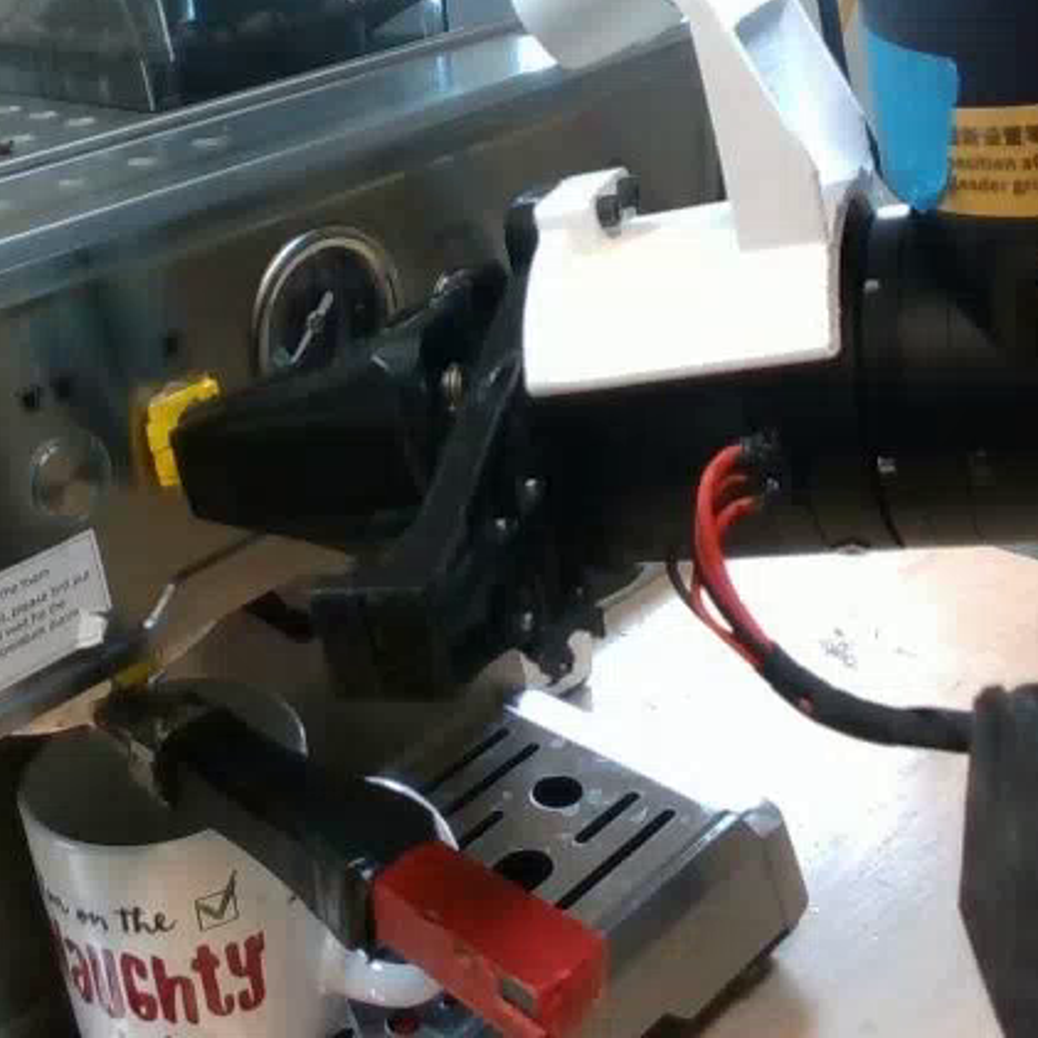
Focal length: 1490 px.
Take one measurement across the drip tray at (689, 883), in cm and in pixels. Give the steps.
Real span ≈ 13.7 cm
Edge pixels: (521, 696), (722, 986)
Apparent span = sqrt((722 - 521)^2 + (986 - 696)^2) = 353 px
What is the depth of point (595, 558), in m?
0.296
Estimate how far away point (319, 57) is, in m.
0.393
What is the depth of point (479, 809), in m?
0.535
